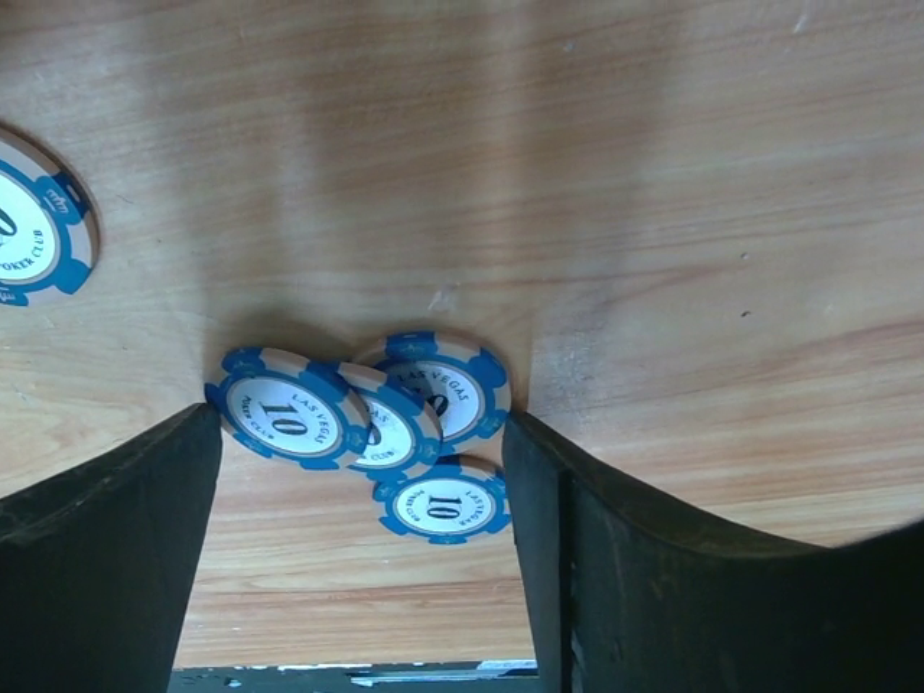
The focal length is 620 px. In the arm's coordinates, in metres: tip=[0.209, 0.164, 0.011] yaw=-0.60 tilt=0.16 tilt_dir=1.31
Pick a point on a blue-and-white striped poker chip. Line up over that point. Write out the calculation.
Blue-and-white striped poker chip: pixel (293, 415)
Where the gripper would land: (359, 417)
Offset right in the picture: about -0.013 m
Offset up in the picture: about 0.012 m
Picture right, in the arm's axes = (cos(yaw), sin(yaw)) = (cos(-0.60), sin(-0.60)) = (0.825, -0.565)
Picture up, in the arm's axes = (-sin(yaw), cos(yaw)) = (0.565, 0.825)
Move = offset right * picture right + offset up * picture up = -0.013 * (0.825, -0.565) + 0.012 * (0.565, 0.825) = (-0.004, 0.017) m
Goal = tip + move = (0.209, 0.164) + (-0.004, 0.017) = (0.205, 0.181) m
Distance to move = sqrt((-0.004)^2 + 0.017^2) = 0.017 m
Lined up already (within 0.02 m)? 0.017 < 0.02, so yes
